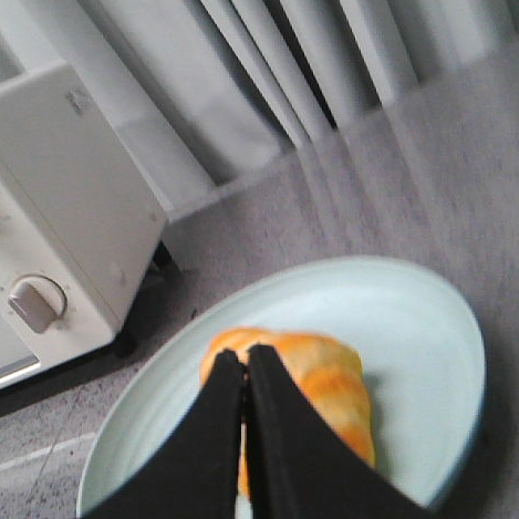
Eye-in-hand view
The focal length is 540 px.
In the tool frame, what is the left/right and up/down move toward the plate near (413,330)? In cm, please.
right 8.1 cm, down 6.1 cm
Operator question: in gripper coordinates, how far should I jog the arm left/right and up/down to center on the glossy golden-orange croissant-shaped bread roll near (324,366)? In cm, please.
right 3.3 cm, down 5.9 cm
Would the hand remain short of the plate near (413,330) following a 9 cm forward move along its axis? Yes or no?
yes
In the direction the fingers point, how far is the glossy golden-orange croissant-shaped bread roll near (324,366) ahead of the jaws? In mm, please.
97 mm
